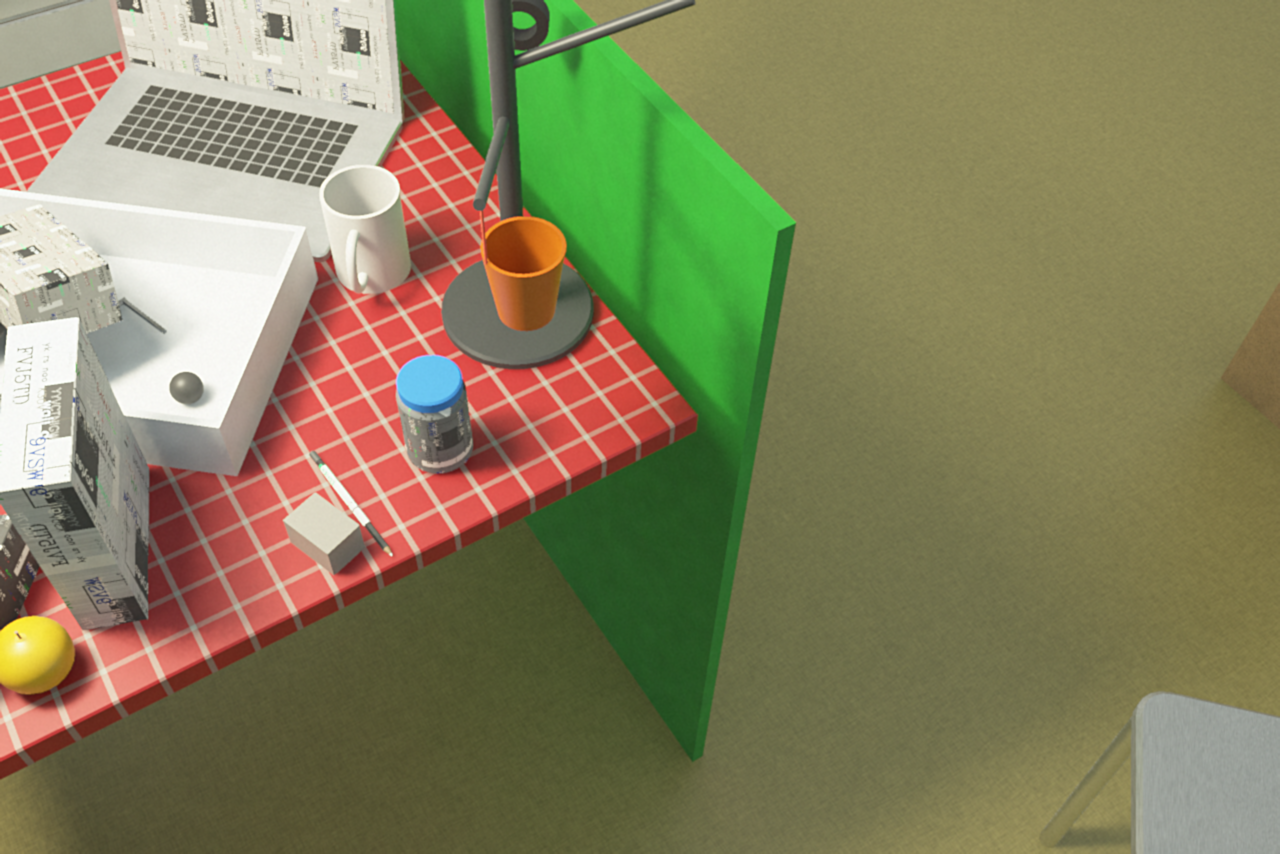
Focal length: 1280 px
Q1. The box at [74, 474] is how far from the camera?
A) 0.7 m
B) 1.0 m
C) 0.5 m
A1. B)

Q2. Find out if the cup at [524, 256] is farther than 2 m from the camera
A) No
B) Yes
A2. A)

Q3. hey which is further back, the hex key at [142, 315] or the block at [324, 533]
A) the block
B) the hex key
A3. B)

